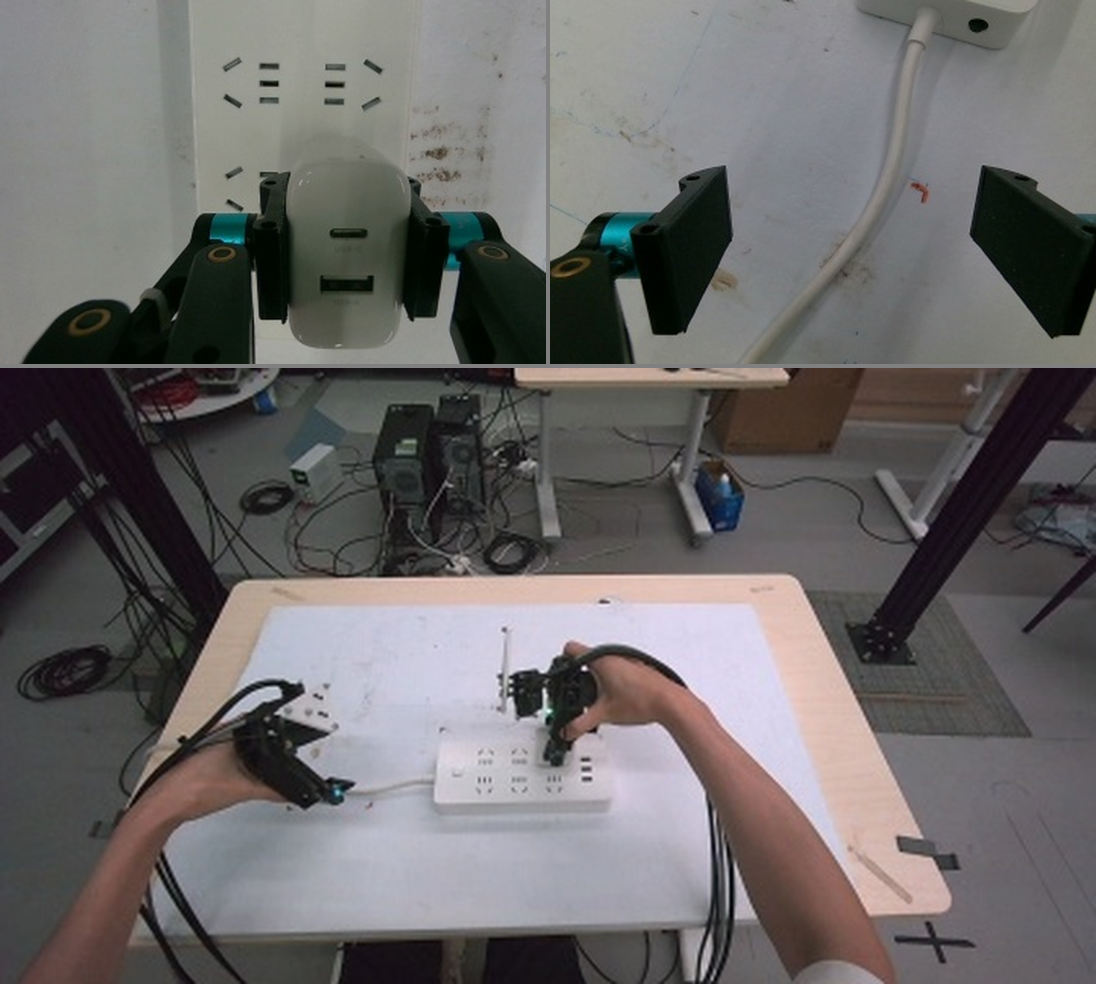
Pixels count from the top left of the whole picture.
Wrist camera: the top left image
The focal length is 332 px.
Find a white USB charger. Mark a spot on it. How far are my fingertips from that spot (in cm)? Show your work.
Where the fingertips would meet: at (328, 200), depth: about 11.2 cm
White USB charger: at (349, 256), depth: about 8.3 cm
Forward = object depth - fingertip depth = 8.3 - 11.2 = -2.9 cm
Right of the fingertips: about 0.3 cm
Down from the fingertips: about 1.2 cm
Distance = sqrt(forward^2 + right^2 + down^2) = sqrt((-2.9)^2 + 0.3^2 + 1.2^2) = 3.2 cm
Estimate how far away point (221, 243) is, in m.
0.08
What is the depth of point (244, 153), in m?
0.13
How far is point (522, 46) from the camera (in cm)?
14.7
